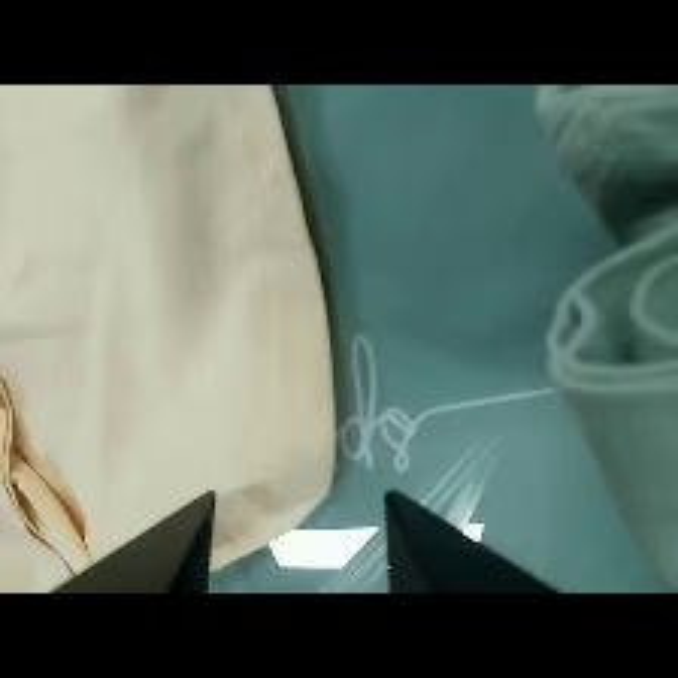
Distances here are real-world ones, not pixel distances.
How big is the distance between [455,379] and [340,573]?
109mm

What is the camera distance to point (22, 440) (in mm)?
367

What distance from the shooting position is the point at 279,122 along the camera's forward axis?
0.196 metres

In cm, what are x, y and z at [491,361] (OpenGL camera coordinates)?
(5.4, 0.4, -19.1)

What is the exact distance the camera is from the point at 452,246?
0.596ft

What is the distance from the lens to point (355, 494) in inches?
9.72

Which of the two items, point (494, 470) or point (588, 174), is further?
point (494, 470)

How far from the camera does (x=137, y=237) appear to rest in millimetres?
250

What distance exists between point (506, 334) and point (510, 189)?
39mm

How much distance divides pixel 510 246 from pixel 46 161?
18.1 centimetres

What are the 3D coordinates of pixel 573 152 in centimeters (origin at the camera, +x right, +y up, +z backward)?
(6.0, 4.8, -14.9)

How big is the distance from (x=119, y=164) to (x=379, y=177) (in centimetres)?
10.2

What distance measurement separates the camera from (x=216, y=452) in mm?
276

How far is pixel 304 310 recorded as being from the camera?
0.221 metres

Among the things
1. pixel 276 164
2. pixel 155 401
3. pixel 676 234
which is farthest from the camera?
pixel 155 401

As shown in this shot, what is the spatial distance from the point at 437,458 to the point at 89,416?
172 mm

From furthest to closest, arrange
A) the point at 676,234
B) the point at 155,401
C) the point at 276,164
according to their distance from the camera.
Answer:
the point at 155,401, the point at 276,164, the point at 676,234

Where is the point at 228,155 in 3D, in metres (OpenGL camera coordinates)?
(-0.020, 0.068, -0.213)

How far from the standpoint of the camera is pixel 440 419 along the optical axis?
0.210 metres

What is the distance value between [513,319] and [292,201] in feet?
0.238

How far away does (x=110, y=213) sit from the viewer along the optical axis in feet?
0.838

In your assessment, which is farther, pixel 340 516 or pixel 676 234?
pixel 340 516

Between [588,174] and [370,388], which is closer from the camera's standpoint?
[588,174]
